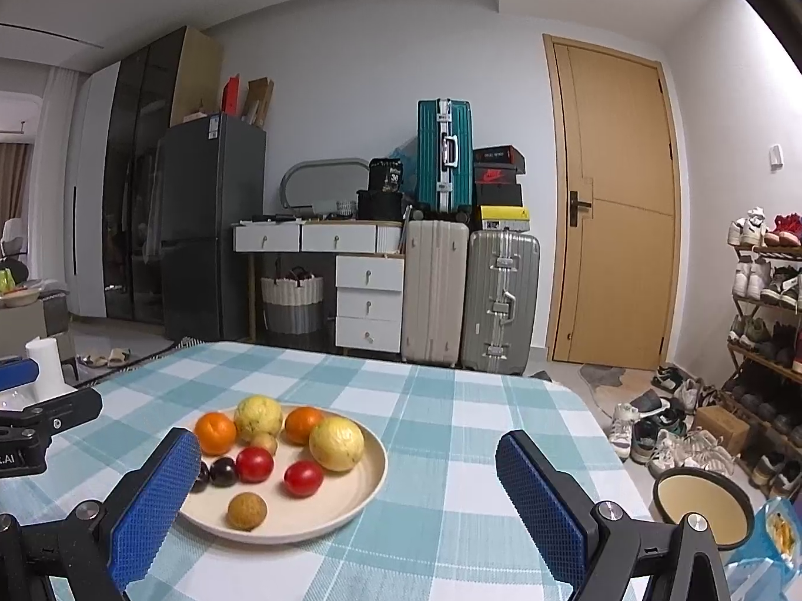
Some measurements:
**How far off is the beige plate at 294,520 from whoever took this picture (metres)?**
0.253 m or so.

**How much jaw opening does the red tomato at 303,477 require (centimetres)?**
The red tomato at 303,477: about 3.3 cm.

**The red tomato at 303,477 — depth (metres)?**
0.276 m or so.

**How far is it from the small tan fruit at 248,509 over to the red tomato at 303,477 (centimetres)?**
I get 5.8 cm.

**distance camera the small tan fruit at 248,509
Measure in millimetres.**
Maybe 232 mm.

